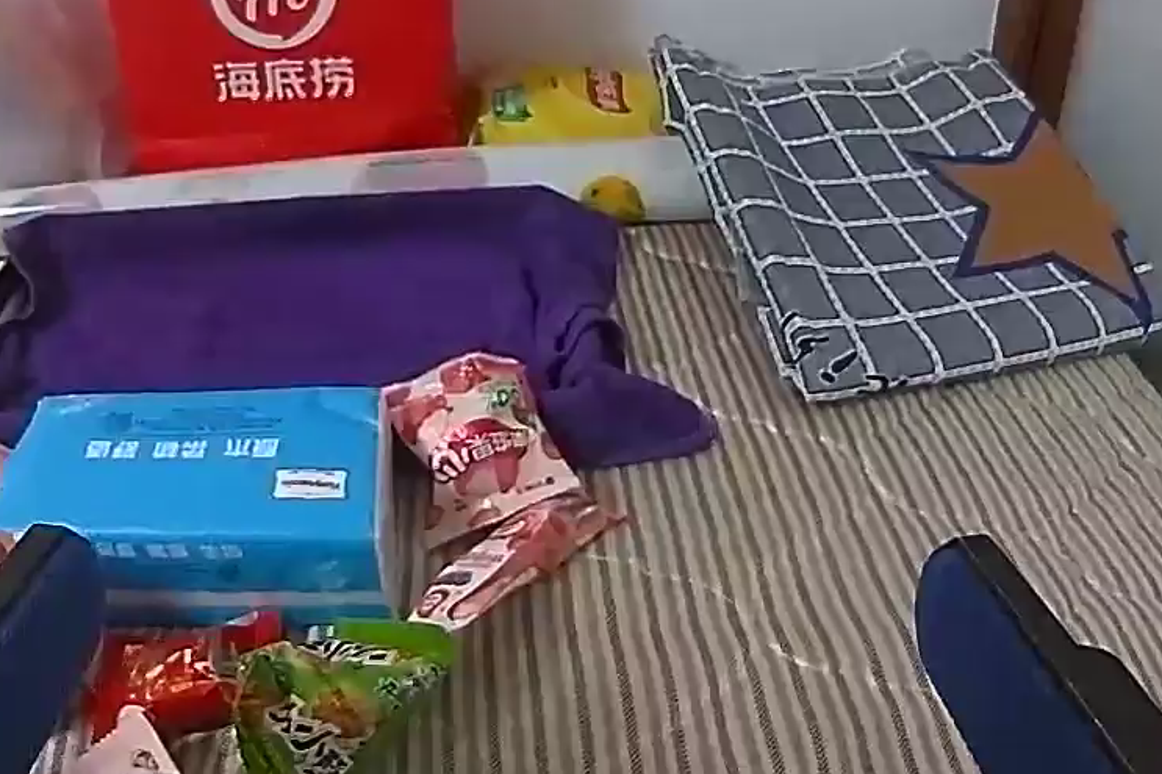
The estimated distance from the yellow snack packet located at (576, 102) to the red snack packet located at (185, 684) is 47.5 cm.
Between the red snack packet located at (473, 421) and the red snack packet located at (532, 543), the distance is 5.9 cm.
